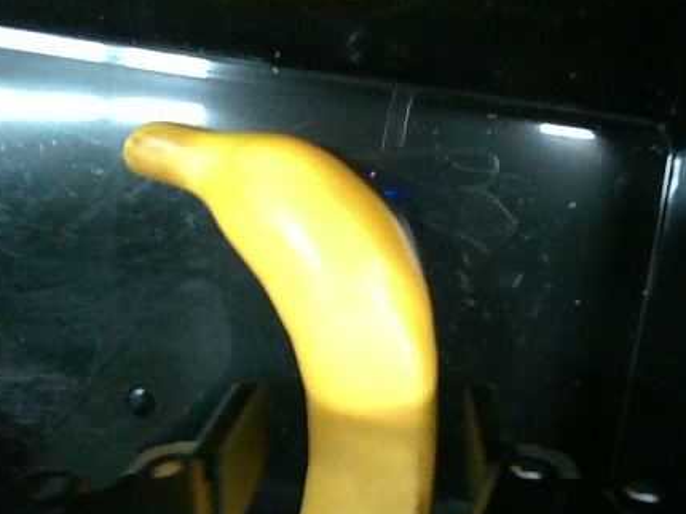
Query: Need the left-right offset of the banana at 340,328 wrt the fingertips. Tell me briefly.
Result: Something like 0.004m to the left.
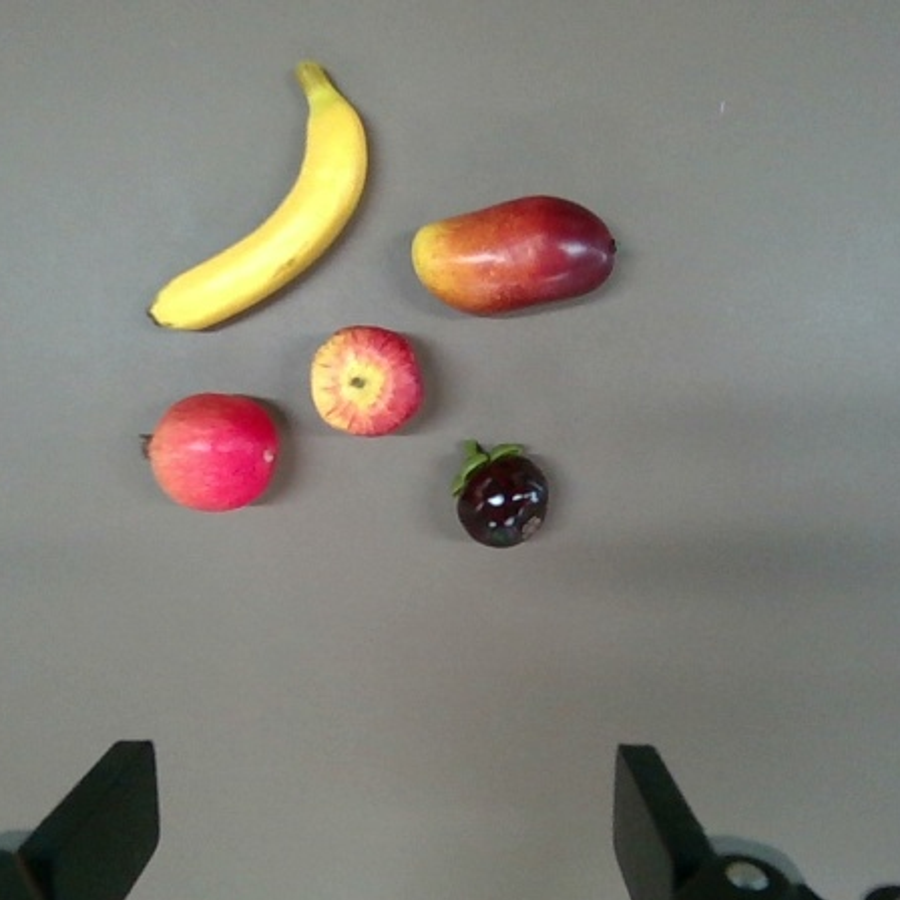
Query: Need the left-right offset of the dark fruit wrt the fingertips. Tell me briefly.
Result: Something like 0.052m to the right.
